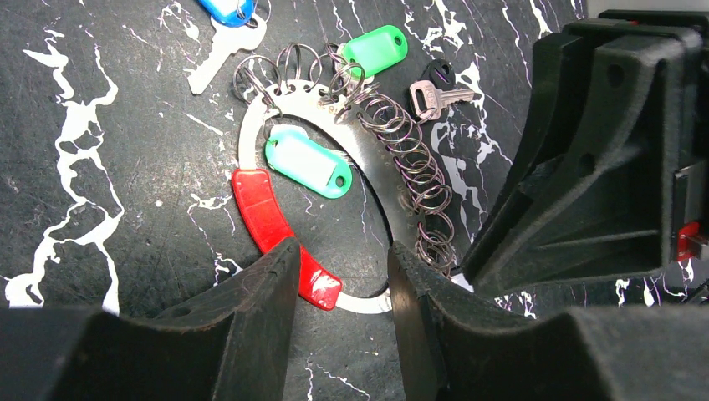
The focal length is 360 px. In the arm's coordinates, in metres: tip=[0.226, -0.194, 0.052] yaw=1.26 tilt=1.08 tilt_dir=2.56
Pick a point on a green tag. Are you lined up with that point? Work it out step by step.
Green tag: pixel (296, 156)
Spot straight below the gripper: (309, 247)
Gap right in the picture: about -0.009 m
Gap up in the picture: about 0.045 m
Picture right, in the arm's axes = (cos(yaw), sin(yaw)) = (cos(1.26), sin(1.26)) = (0.306, 0.952)
Picture up, in the arm's axes = (-sin(yaw), cos(yaw)) = (-0.952, 0.306)
Move = gap right * picture right + gap up * picture up = -0.009 * (0.306, 0.952) + 0.045 * (-0.952, 0.306) = (-0.046, 0.005) m
Goal = tip + move = (0.226, -0.194) + (-0.046, 0.005) = (0.180, -0.189) m
Distance to move = sqrt((-0.046)^2 + 0.005^2) = 0.046 m
Lined up (within 0.02 m)? 0.046 >= 0.02, so no
